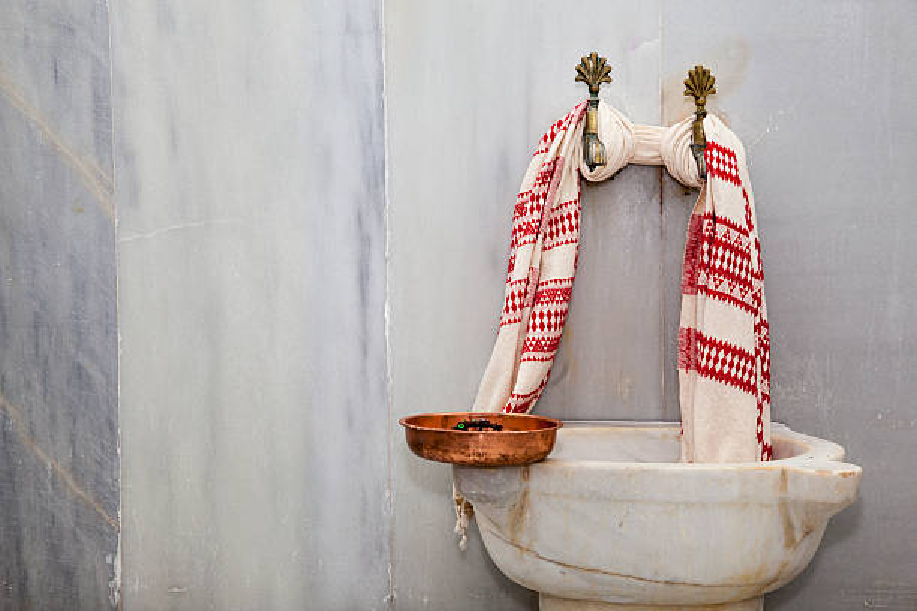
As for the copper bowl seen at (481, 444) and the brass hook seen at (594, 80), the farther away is the brass hook.
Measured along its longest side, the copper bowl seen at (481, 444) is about 18.0 cm.
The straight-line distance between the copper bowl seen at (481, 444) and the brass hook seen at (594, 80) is 58.7 cm.
